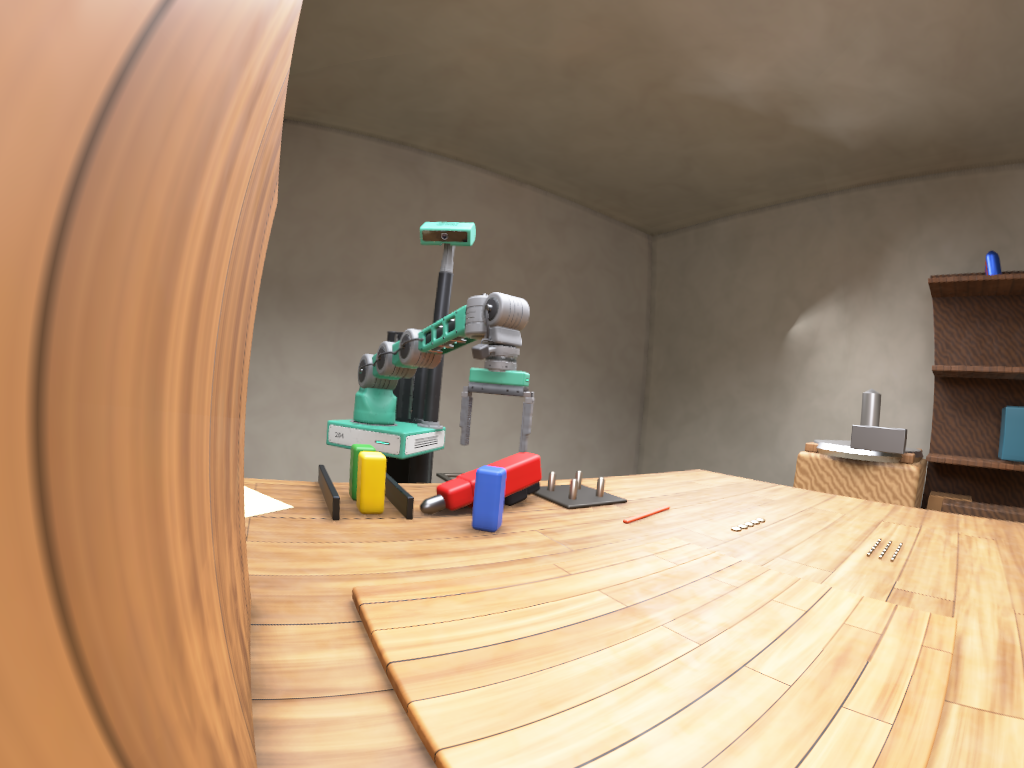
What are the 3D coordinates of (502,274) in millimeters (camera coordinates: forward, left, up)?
(3450, 78, 903)

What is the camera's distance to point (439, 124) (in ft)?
8.734

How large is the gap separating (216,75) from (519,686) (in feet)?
1.440

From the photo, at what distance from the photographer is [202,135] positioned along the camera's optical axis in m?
0.087

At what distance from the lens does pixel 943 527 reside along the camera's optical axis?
731 mm

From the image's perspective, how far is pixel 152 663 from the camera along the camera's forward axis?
0.065 metres

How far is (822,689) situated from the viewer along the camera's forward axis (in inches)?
10.25

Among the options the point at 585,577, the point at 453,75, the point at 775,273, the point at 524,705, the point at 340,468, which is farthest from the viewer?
the point at 775,273

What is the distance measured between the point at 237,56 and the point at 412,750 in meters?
0.416

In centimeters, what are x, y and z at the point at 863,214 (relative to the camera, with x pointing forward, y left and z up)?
(235.7, -274.2, 132.2)

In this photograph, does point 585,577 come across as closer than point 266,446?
Yes

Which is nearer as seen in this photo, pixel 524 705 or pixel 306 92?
pixel 524 705

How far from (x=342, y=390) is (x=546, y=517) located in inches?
89.22

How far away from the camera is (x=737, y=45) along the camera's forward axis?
1.492 metres

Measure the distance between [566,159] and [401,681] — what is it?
3.454 metres

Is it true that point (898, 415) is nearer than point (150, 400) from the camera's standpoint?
No

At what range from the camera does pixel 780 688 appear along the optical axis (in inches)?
11.00

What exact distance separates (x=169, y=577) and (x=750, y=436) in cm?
382.3

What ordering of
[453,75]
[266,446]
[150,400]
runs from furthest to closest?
[266,446] > [453,75] > [150,400]

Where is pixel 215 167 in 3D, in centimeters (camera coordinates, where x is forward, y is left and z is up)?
(11.4, 10.6, 7.7)

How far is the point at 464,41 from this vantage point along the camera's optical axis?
1796mm

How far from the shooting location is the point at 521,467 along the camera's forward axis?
1.039m

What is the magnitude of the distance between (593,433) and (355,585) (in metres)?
3.632
